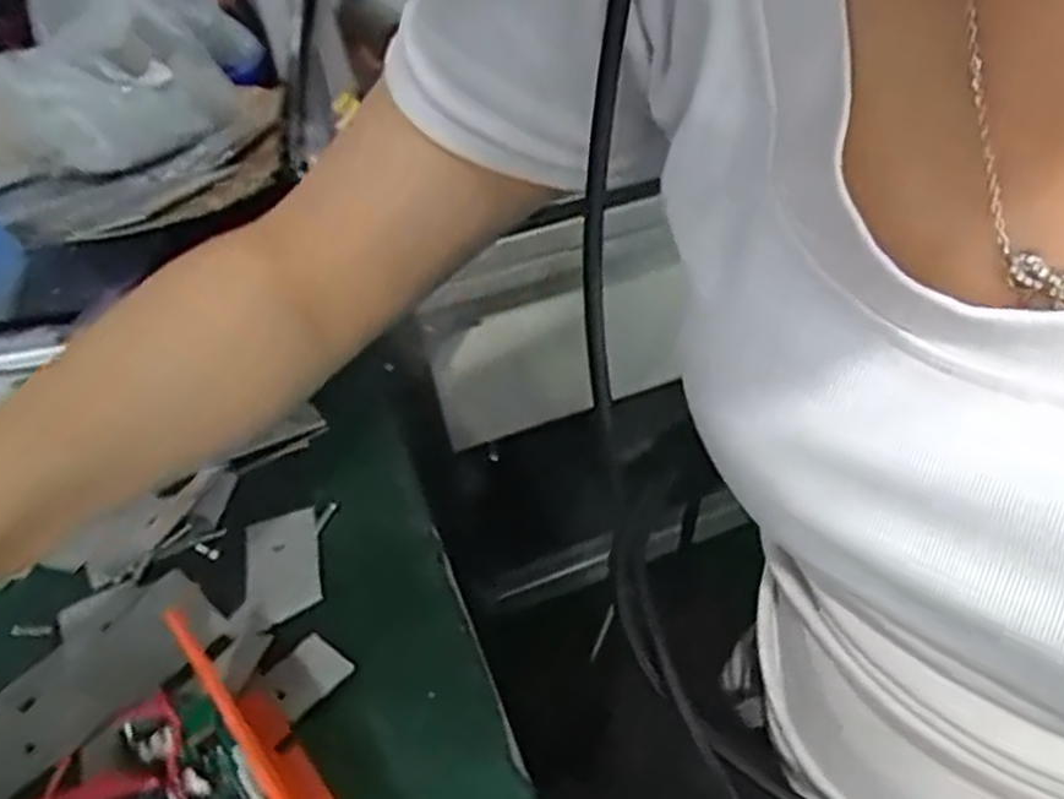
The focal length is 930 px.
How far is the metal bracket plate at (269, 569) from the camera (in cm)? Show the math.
Edge pixels: (275, 517), (275, 624)
True size ≈ 4.5 cm
Apparent size = 624 - 517 = 107 px
Distance from the camera = focal length * true size / apparent size = 930 * 4.5 / 107 = 39.1 cm
